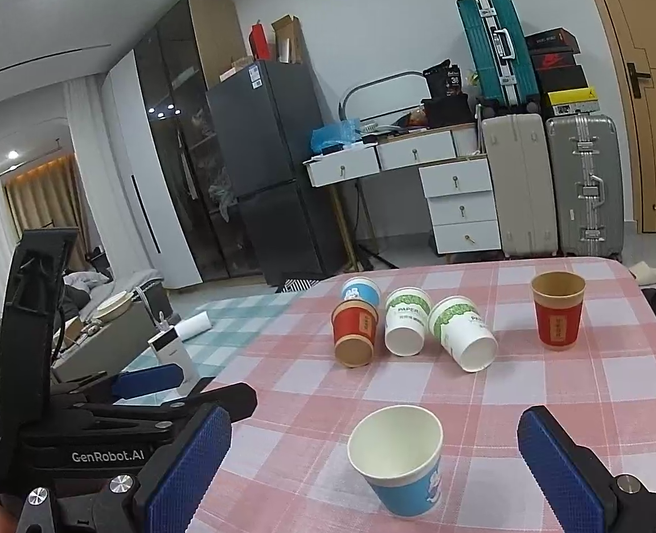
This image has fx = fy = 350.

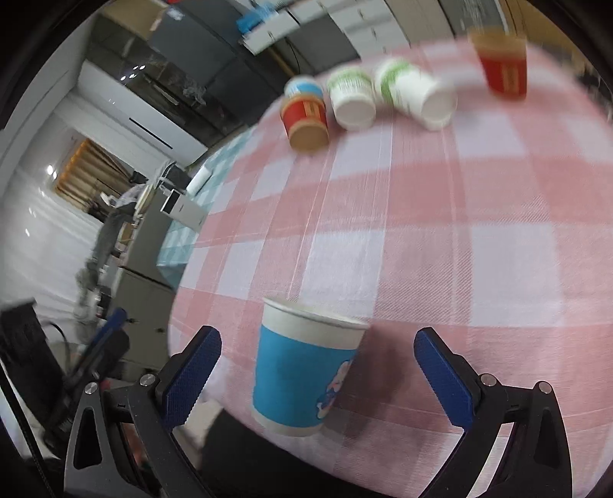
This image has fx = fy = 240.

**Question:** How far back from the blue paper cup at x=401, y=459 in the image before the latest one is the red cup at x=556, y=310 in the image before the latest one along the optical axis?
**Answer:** That's about 8 centimeters.

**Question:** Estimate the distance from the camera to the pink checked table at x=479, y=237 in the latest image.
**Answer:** Roughly 15 centimeters.

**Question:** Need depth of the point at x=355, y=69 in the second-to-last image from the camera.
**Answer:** 208 centimeters or so.

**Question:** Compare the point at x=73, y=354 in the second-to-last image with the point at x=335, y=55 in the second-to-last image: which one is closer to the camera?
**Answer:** Pretty sure it's the point at x=73, y=354 in the second-to-last image.

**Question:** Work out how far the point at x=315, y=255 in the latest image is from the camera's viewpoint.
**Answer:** The point at x=315, y=255 in the latest image sits about 23 centimeters away.

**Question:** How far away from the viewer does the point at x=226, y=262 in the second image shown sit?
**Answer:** Looks like 32 centimeters.

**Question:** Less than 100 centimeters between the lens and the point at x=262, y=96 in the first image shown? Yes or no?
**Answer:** No

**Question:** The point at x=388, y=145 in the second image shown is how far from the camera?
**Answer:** 23 centimeters.

